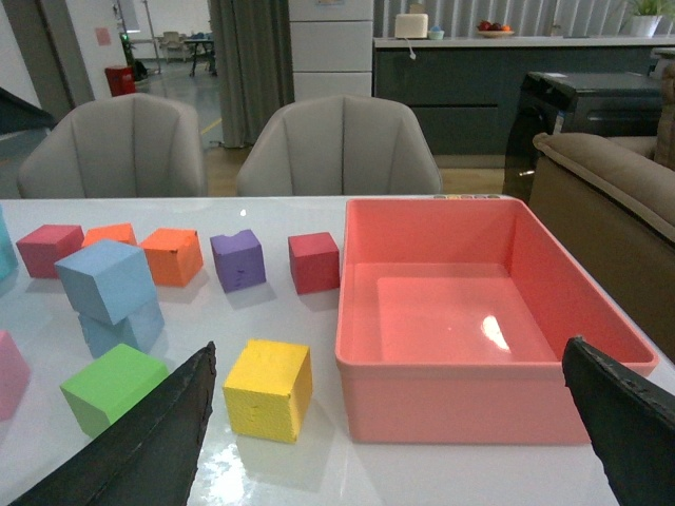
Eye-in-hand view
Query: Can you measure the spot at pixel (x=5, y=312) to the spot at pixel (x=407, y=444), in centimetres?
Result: Around 54.4 centimetres
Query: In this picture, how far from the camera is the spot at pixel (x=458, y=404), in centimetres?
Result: Around 33.6 centimetres
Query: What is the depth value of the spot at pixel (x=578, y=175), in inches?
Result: Around 54.8 inches
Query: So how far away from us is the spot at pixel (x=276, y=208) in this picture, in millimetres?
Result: Around 832 millimetres
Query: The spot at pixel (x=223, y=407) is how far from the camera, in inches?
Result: Around 16.1 inches
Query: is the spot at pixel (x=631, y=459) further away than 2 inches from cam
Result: Yes
